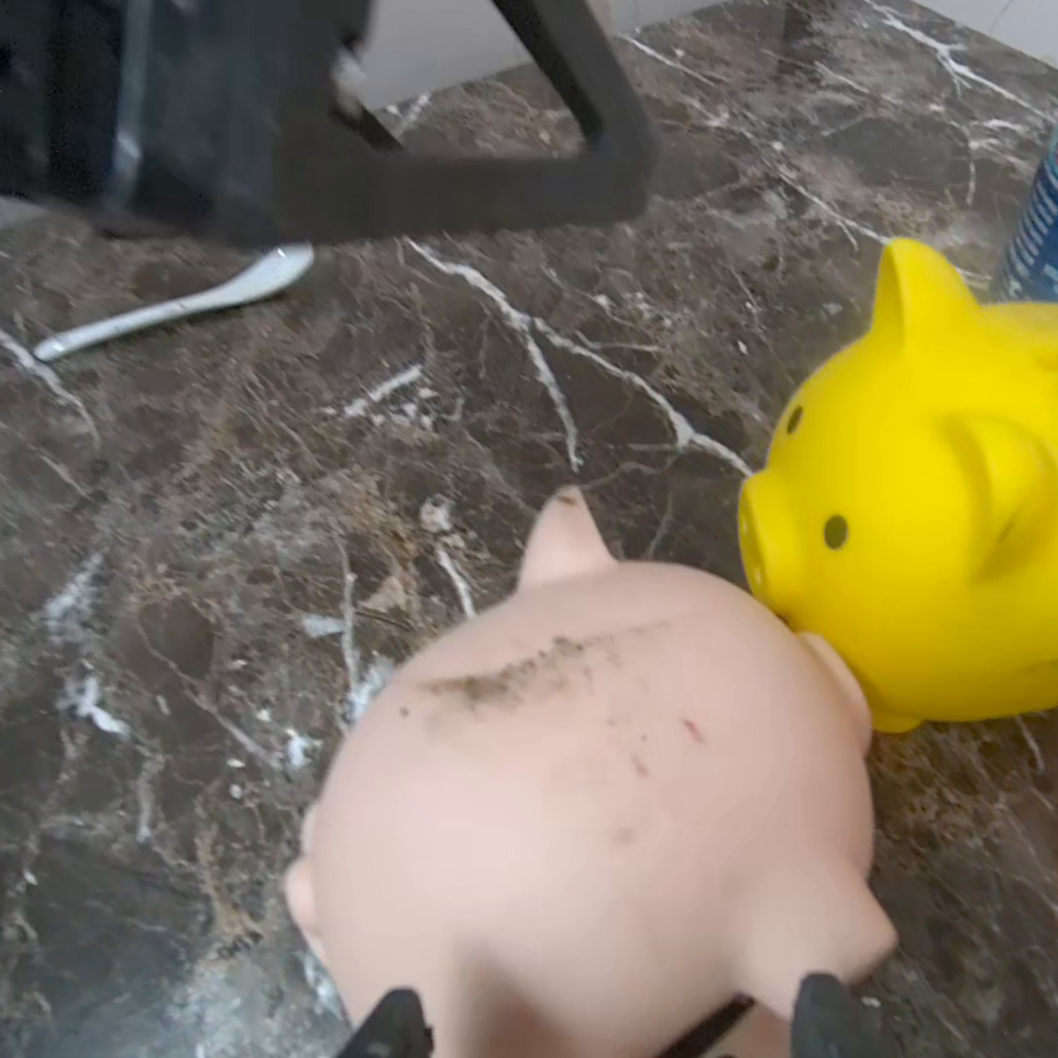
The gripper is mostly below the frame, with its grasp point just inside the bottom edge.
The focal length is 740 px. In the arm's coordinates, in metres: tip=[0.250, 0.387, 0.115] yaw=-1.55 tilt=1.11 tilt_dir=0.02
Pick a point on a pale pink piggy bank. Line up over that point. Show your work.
Pale pink piggy bank: pixel (586, 829)
Where the gripper would land: (614, 1054)
Gap right in the picture ~ -0.003 m
Gap up in the picture ~ 0.026 m
Picture right, in the arm's axes = (cos(yaw), sin(yaw)) = (cos(-1.55), sin(-1.55)) = (0.021, -1.000)
Picture up, in the arm's axes = (-sin(yaw), cos(yaw)) = (1.000, 0.021)
Move = gap right * picture right + gap up * picture up = -0.003 * (0.021, -1.000) + 0.026 * (1.000, 0.021) = (0.026, 0.004) m
Goal = tip + move = (0.250, 0.387) + (0.026, 0.004) = (0.276, 0.391) m
Distance to move = sqrt(0.026**2 + 0.004**2) = 0.026 m
Lined up before moving (within 0.02 m)? 0.026 >= 0.02, so no
